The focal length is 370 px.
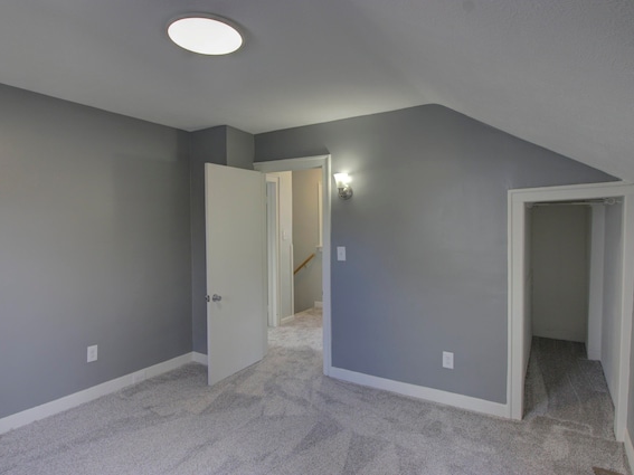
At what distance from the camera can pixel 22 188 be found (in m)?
2.53

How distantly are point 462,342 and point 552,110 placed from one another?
6.14 feet

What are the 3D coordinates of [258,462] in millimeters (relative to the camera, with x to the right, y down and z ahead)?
(-347, 1335, 2191)

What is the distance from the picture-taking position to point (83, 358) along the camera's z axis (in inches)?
114

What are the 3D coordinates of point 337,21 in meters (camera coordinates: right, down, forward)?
(0.09, -0.97, 1.67)

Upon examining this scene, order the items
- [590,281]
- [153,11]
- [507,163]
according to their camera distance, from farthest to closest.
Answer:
[590,281], [507,163], [153,11]

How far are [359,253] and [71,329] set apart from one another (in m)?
2.39

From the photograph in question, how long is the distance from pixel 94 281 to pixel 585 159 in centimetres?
356

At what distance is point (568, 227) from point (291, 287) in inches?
140

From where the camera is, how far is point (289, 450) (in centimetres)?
231

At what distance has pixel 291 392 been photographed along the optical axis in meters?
3.09

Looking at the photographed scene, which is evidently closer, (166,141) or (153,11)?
(153,11)

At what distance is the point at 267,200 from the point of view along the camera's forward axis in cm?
507

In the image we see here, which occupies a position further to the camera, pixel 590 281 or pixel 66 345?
pixel 590 281

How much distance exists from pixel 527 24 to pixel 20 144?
3.04m

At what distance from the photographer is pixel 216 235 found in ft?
10.6

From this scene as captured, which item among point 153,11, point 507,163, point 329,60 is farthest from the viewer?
point 507,163

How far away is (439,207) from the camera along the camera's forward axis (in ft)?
9.57

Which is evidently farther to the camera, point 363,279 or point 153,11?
point 363,279

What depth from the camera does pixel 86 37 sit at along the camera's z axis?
5.92ft

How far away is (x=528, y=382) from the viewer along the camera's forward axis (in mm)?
3254

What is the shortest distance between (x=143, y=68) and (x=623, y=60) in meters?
2.26

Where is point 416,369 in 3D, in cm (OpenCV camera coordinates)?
(80, 107, 304)
